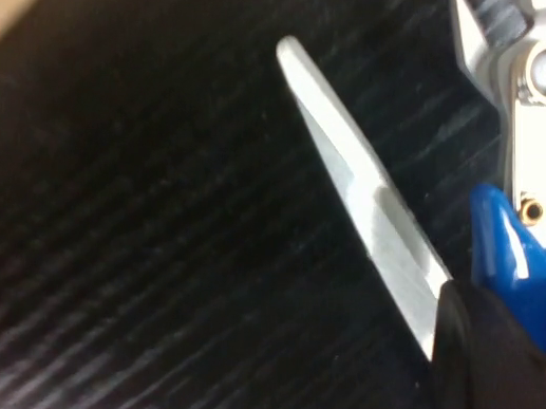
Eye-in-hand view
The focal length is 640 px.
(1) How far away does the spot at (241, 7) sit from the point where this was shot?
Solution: 121 millimetres
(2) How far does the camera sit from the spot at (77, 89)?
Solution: 122 millimetres
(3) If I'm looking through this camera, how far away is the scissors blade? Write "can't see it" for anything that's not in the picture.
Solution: 134 millimetres
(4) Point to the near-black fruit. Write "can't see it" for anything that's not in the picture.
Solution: can't see it
